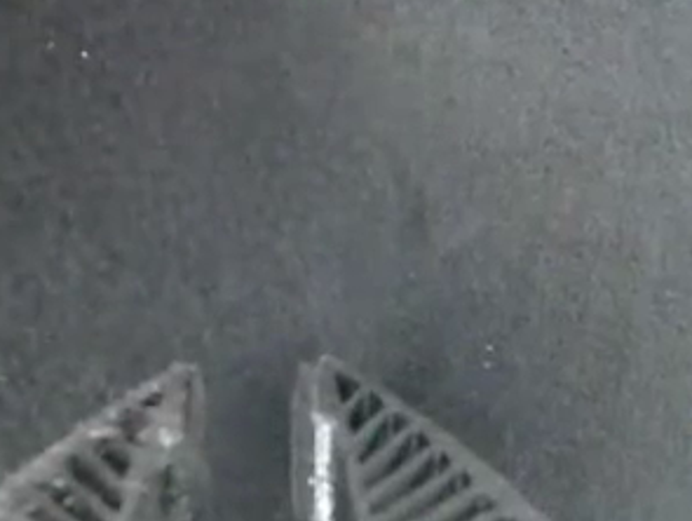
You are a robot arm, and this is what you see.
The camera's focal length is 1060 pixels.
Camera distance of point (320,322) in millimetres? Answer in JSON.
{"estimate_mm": 177}
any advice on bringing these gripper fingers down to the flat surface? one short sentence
Lower them slowly and stop at light contact so the pointed tips don't dig in or bend.
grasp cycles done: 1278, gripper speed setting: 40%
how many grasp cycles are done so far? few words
1278 grasp cycles
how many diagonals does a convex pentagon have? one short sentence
A convex pentagon has five diagonals.
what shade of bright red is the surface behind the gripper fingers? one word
Grey
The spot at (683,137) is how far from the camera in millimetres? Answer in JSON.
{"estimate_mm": 218}
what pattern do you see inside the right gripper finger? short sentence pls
It has a row of slanted parallel ribs with dark gaps between them.
